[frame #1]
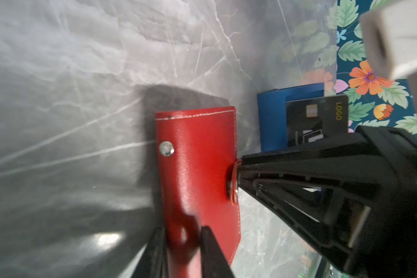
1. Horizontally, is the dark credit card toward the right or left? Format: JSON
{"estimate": "right"}
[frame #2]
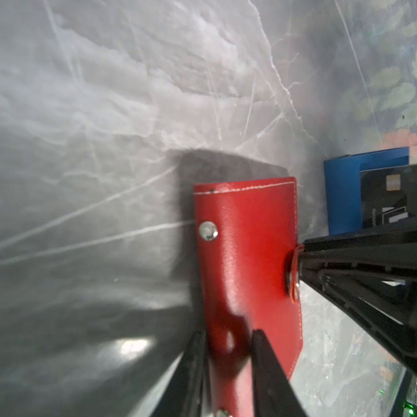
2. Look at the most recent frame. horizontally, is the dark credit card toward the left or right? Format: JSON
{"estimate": "right"}
